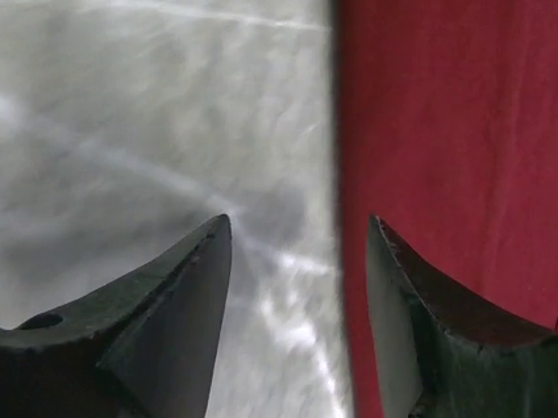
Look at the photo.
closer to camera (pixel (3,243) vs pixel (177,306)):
pixel (177,306)
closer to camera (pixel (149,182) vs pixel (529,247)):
pixel (149,182)
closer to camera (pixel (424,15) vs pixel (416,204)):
pixel (424,15)
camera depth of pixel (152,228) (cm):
15.0
